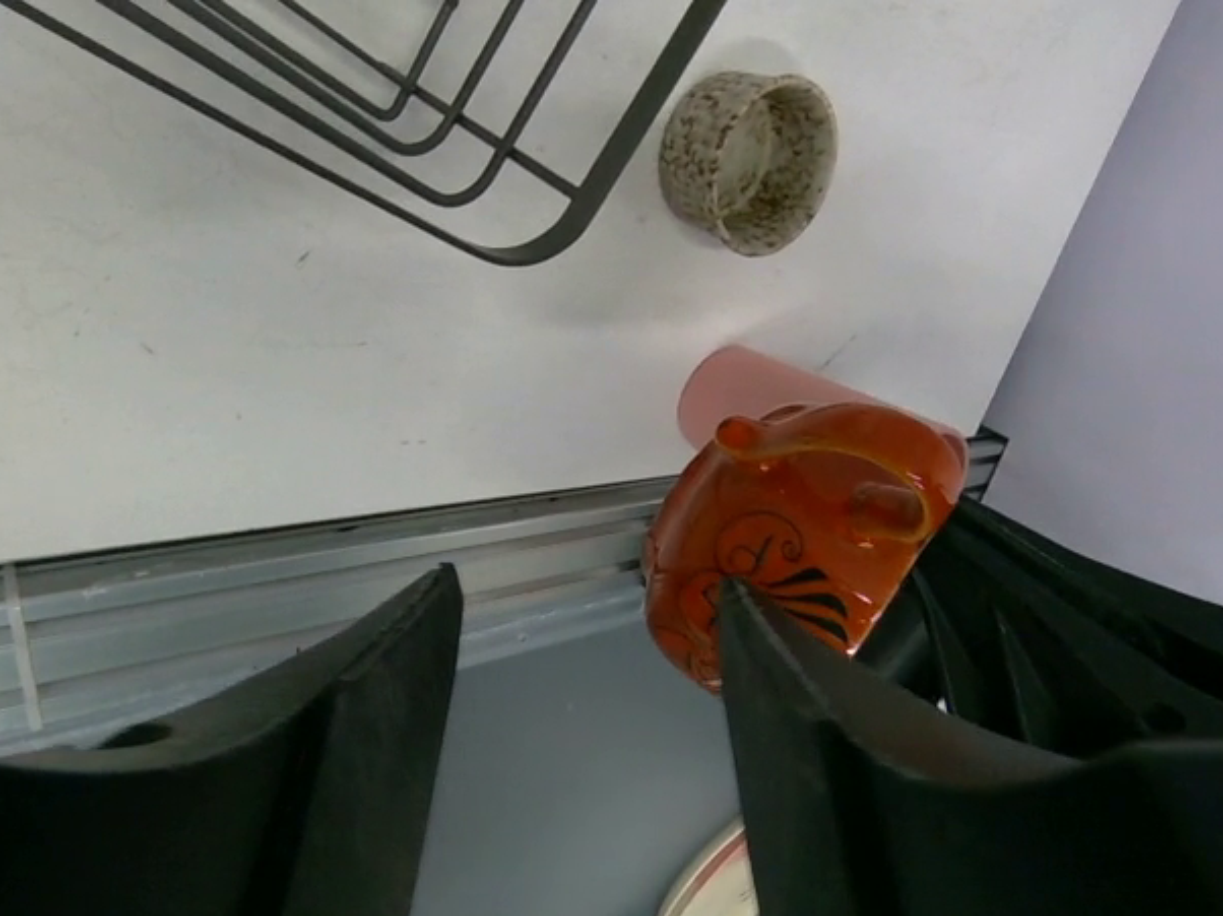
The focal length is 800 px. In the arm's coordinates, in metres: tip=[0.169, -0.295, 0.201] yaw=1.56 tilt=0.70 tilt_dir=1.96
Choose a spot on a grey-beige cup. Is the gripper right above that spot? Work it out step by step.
Grey-beige cup: pixel (750, 141)
Going straight down, the gripper lands at: (266, 280)
Error right in the image ≈ 0.215 m
Error up in the image ≈ 0.020 m
Image right, in the arm's axes = (cos(yaw), sin(yaw)) = (cos(1.56), sin(1.56)) = (0.011, 1.000)
Image up, in the arm's axes = (-sin(yaw), cos(yaw)) = (-1.000, 0.011)
Move = error right · image right + error up · image up = 0.215 · (0.011, 1.000) + 0.020 · (-1.000, 0.011) = (-0.018, 0.215) m
Target = tip + move = (0.169, -0.295) + (-0.018, 0.215) = (0.151, -0.080) m
Length of the move = √((-0.018)² + 0.215²) = 0.216 m
Lined up (within 0.02 m)? 0.216 ≥ 0.02, so no
